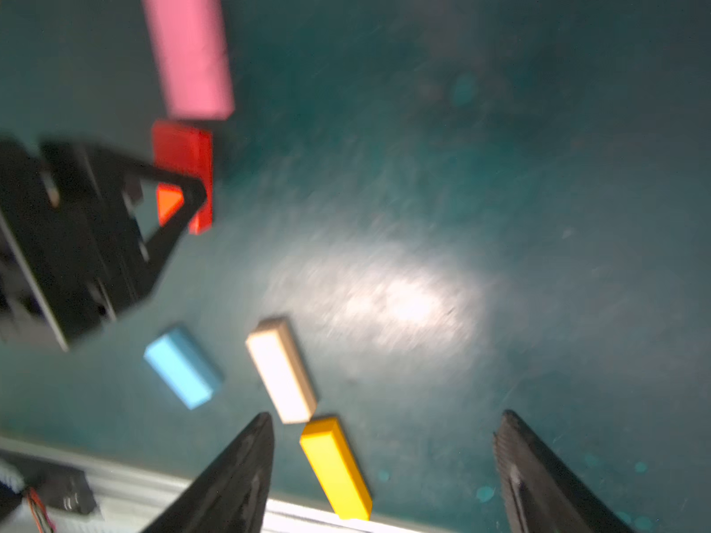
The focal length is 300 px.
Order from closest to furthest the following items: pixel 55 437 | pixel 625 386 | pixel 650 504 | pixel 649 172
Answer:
pixel 649 172, pixel 625 386, pixel 650 504, pixel 55 437

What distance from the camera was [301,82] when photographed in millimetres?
175

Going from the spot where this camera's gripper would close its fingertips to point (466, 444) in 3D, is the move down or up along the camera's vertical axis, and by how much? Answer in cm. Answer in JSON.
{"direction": "down", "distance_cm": 8.3}

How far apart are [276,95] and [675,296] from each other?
26.4cm

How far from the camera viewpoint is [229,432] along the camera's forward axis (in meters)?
0.289

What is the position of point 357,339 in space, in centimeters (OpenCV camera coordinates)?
(0.3, 5.1, 22.5)

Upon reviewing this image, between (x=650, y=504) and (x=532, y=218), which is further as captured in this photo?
(x=650, y=504)

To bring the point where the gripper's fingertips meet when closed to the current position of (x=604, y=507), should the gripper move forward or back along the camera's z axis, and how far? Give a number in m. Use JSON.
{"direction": "back", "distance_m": 0.037}

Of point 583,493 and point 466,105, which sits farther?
point 466,105

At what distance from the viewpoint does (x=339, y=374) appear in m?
0.239

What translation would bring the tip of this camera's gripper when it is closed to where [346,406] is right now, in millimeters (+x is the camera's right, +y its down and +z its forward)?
(-14, 58, 153)

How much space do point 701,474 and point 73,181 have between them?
39.9cm

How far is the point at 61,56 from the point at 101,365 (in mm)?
237

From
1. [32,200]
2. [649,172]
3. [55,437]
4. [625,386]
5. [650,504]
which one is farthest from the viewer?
[55,437]

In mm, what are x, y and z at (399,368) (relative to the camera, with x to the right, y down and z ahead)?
(34, 72, 225)

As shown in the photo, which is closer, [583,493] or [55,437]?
[583,493]

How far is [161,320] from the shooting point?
0.262 m

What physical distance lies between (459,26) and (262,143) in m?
0.127

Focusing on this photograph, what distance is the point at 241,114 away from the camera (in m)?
0.189

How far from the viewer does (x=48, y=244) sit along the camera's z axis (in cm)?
10.9

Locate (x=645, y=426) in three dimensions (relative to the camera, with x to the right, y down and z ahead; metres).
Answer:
(0.203, 0.104, 0.196)

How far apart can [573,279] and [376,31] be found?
17.7cm

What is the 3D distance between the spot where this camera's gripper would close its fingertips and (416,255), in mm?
118

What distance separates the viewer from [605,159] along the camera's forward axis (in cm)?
15.2

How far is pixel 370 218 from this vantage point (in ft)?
0.630

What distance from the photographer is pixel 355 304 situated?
0.215m

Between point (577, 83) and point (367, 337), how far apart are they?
18.9cm
